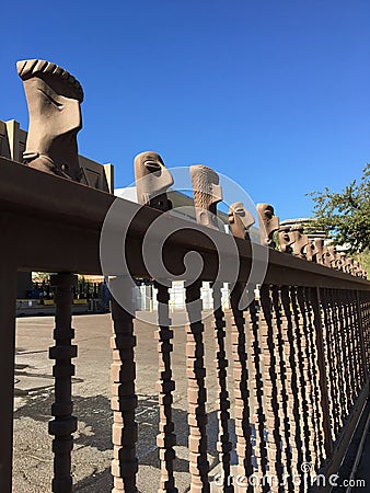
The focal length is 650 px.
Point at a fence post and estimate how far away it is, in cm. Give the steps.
Location: (322, 368)
Edge pixels: (315, 289), (328, 456)
Apparent span = √((328 − 315)² + (456 − 289)²) = 168 px
Actual span ≈ 103.3 cm
Depth = focal length × actual span ÷ apparent span = 650 × 103.3 ÷ 168 = 399.7 cm
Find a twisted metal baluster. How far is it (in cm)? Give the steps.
Location: (301, 381)
Edge pixels: (292, 287), (310, 462)
Apparent span = √((310 − 292)² + (462 − 287)²) = 176 px
Actual span ≈ 93.9 cm
Depth = focal length × actual span ÷ apparent span = 650 × 93.9 ÷ 176 = 346.8 cm
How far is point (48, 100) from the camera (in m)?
1.87
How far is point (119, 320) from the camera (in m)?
2.07
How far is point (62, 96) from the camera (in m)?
1.89
